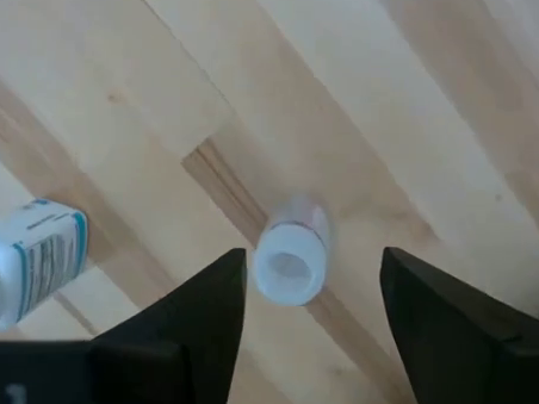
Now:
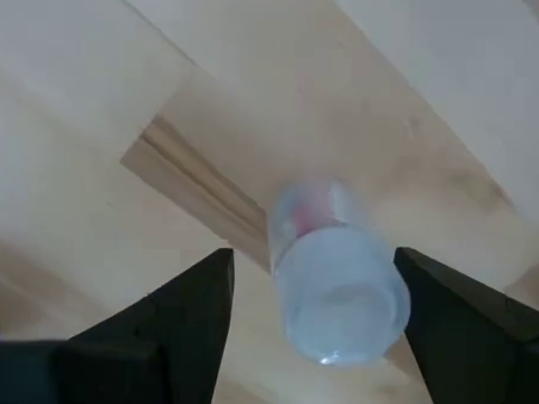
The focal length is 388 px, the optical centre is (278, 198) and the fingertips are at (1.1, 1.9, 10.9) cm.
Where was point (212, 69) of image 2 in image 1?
[245, 116]
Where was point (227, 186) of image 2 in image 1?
[244, 193]
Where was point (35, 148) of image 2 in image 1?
[135, 146]
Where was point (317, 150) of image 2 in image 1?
[306, 179]
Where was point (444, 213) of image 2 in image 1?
[388, 239]
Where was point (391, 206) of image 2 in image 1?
[352, 227]
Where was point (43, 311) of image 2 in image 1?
[116, 251]
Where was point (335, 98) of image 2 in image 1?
[321, 146]
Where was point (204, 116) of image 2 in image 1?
[236, 144]
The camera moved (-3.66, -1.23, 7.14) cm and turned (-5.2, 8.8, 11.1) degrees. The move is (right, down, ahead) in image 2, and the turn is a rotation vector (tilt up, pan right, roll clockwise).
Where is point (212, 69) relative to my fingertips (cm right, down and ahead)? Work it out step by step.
In image 1: (245, 116)
Lens distortion: small
With the camera's turn undone = (245, 116) rotated by (5.2, -8.8, -11.1) degrees = (163, 90)
Shift in x = 163 - 212 = -49 px
Pixels from centre = 163 - 278 = -115 px
Depth = (focal length × move right - pixels from centre × move ahead) / shift = (388 × (-3.66) - (-115) × 7.14) / (-49) = (-1420.08 - (-821.1)) / (-49) = -598.98 / (-49) = 12.2 cm
Right of the camera = (x - centre x) × depth / focal length = (212 - 278) × 12.2 / 388 = -2.1 cm
Down from the camera = (y - centre y) × depth / focal length = (69 - 198) × 12.2 / 388 = -4.1 cm
Offset = (right, down, depth) - fingertips = (-2.1, -4.1, 12.2) - (1.1, 1.9, 10.9) = (-3.2, -6.0, 1.3) cm
Between the fingers? no
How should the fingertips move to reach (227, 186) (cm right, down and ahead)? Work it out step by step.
In image 1: (244, 193)
Lens distortion: small
With the camera's turn undone = (244, 193) rotated by (5.2, -8.8, -11.1) degrees = (179, 170)
Shift in x = 179 - 227 = -48 px
Pixels from centre = 179 - 278 = -99 px
Depth = (focal length × move right - pixels from centre × move ahead) / shift = (388 × (-3.66) - (-99) × 7.14) / (-48) = (-1420.08 - (-706.86)) / (-48) = -713.22 / (-48) = 14.9 cm
Right of the camera = (x - centre x) × depth / focal length = (227 - 278) × 14.9 / 388 = -2.0 cm
Down from the camera = (y - centre y) × depth / focal length = (186 - 198) × 14.9 / 388 = -0.5 cm
Offset = (right, down, depth) - fingertips = (-2.0, -0.5, 14.9) - (1.1, 1.9, 10.9) = (-3.1, -2.4, 4.0) cm
Between the fingers? no
